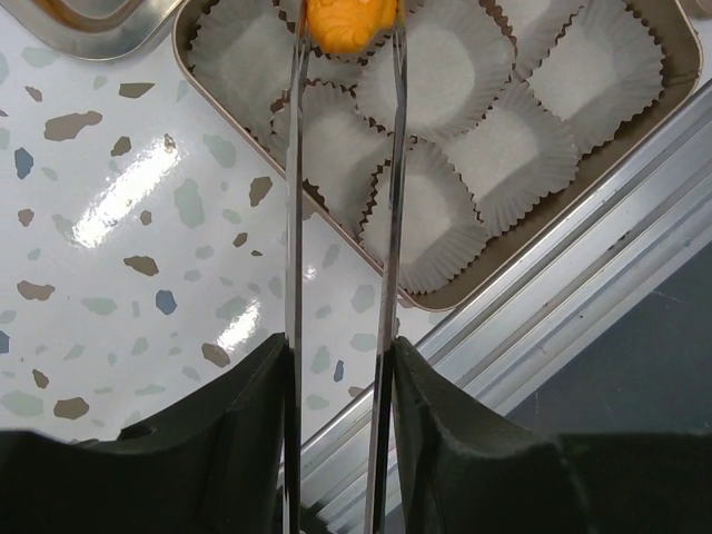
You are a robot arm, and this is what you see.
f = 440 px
The tray at (669, 22) — depth?
[1] 10 centimetres
[2] 5 centimetres
[3] 42 centimetres
[4] 21 centimetres
[4]

Checking alignment with the tray at (669, 22): does the arm go left or right?
[1] right
[2] left
[1]

